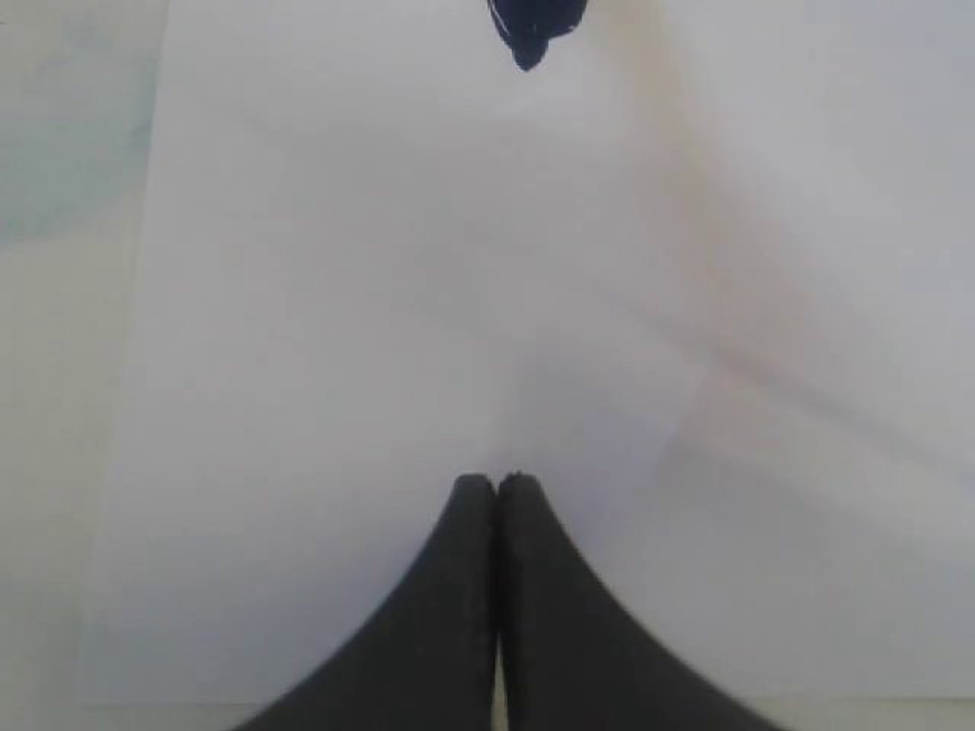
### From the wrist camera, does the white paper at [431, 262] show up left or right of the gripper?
left

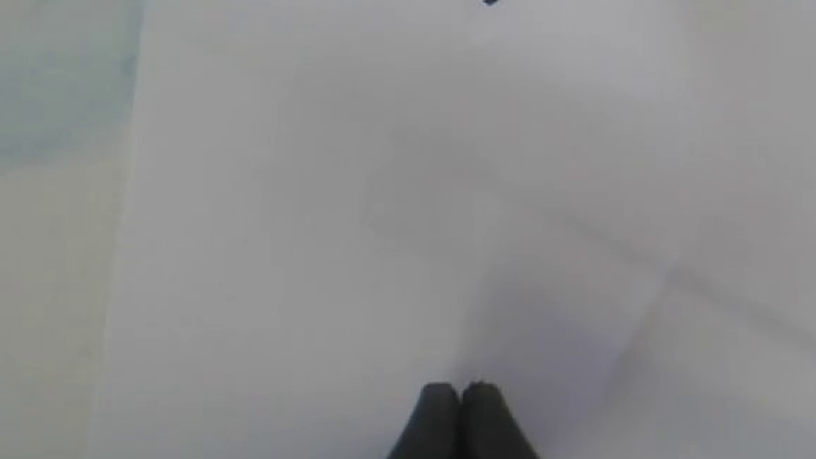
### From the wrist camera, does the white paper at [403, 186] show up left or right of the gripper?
left

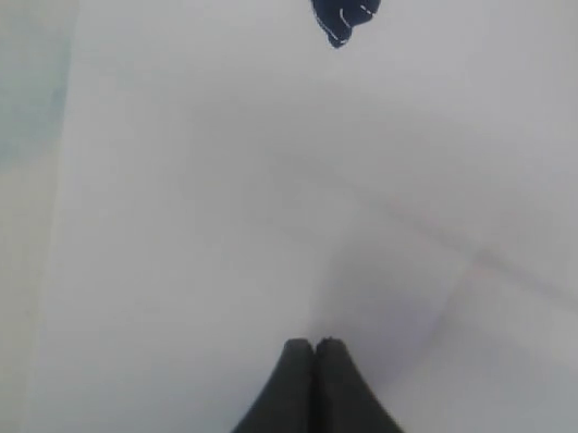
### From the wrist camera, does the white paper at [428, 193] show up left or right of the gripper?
right

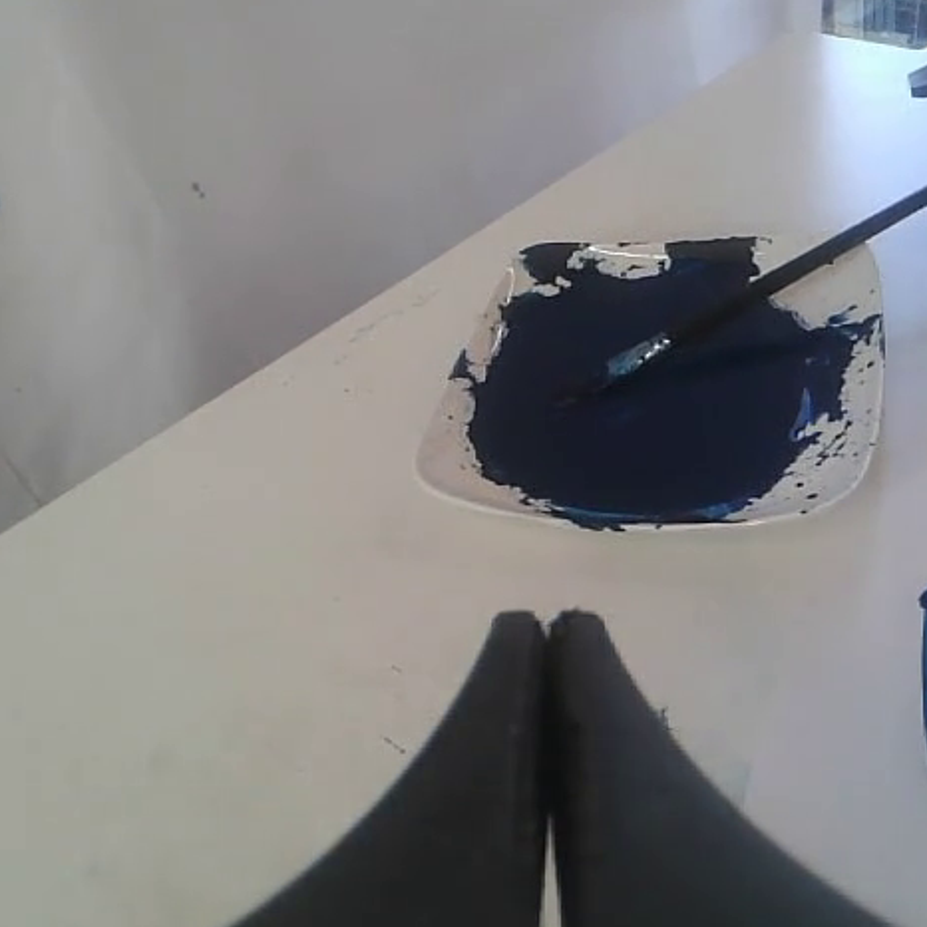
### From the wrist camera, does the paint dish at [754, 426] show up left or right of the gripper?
right

